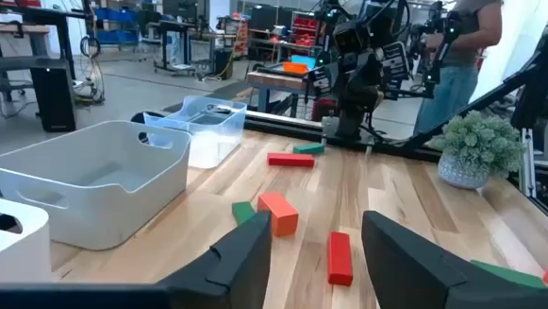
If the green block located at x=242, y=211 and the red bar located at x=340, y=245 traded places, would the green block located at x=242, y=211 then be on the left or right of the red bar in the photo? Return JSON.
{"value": "right"}
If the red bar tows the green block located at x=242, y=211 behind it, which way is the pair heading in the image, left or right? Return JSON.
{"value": "right"}
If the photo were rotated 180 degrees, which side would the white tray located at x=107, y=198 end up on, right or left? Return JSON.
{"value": "right"}
